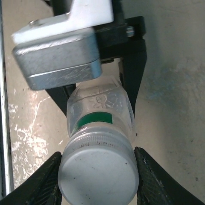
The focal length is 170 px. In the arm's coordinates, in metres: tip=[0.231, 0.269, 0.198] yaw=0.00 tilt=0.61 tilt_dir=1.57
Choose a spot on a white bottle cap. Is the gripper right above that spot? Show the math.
White bottle cap: at (98, 173)
Spot straight below the gripper: (99, 158)
Error right in the image ≈ 0.000 m
Error up in the image ≈ -0.003 m
Image right, in the arm's axes = (cos(yaw), sin(yaw)) = (cos(0.00), sin(0.00)) = (1.000, 0.000)
Image up, in the arm's axes = (-sin(yaw), cos(yaw)) = (0.000, 1.000)
Move = error right · image right + error up · image up = 0.000 · (1.000, 0.000) + (-0.003) · (0.000, 1.000) = (0.000, -0.003) m
New position = tip + move = (0.231, 0.269) + (0.000, -0.003) = (0.231, 0.266) m
Length of the move = √(0.000² + (-0.003)²) = 0.003 m
Lined up (within 0.02 m)? 0.003 < 0.02, so yes
